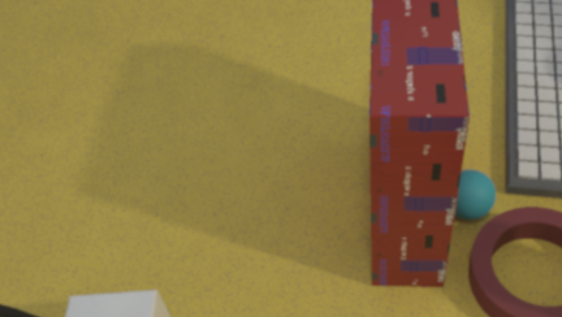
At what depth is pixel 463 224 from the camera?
560mm

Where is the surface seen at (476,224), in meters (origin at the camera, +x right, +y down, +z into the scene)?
(0.167, 0.056, 0.559)

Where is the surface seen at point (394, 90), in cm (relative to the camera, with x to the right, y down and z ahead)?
(6.8, -4.1, 39.7)

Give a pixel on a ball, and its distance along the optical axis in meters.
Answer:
(475, 195), 0.532 meters

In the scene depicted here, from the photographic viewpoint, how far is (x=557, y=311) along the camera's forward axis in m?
0.473

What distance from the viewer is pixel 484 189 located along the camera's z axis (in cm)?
53.4

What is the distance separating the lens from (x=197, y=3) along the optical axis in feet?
2.637

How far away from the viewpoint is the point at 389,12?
17.51 inches

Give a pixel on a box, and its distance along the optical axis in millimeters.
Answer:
(415, 116), 382 millimeters

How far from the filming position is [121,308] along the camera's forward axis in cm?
48.5

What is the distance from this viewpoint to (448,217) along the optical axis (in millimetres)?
452

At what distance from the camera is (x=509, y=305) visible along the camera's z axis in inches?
18.90
